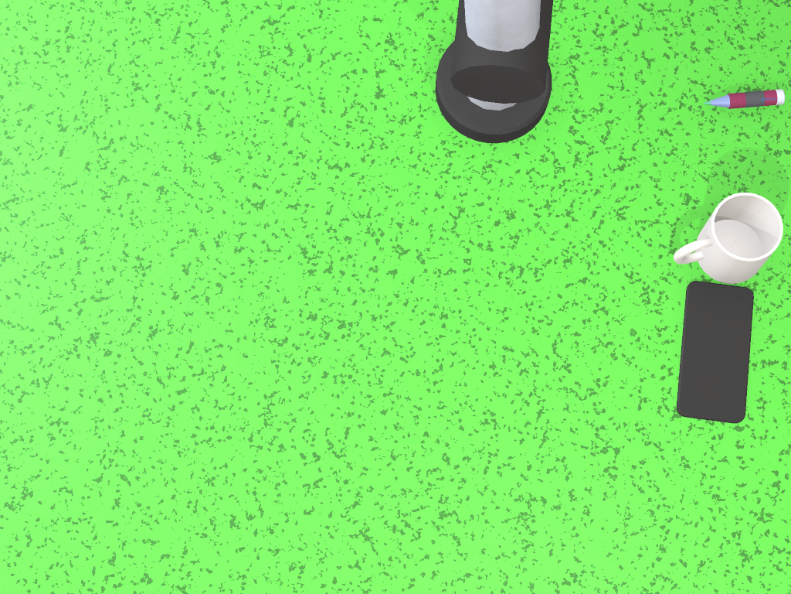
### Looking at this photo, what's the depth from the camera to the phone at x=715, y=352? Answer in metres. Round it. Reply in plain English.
It's 1.8m away.

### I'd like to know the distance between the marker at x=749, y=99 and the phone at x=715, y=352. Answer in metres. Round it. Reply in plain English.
~0.3m

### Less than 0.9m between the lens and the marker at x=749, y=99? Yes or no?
no

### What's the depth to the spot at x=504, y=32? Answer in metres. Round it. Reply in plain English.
Around 1.6m.

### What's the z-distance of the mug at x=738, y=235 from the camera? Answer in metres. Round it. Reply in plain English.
About 1.8m.

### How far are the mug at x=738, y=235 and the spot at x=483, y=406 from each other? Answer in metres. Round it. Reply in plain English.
Approximately 0.3m.

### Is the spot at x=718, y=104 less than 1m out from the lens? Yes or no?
no

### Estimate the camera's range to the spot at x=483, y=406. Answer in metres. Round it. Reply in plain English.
I'd estimate 1.8m.

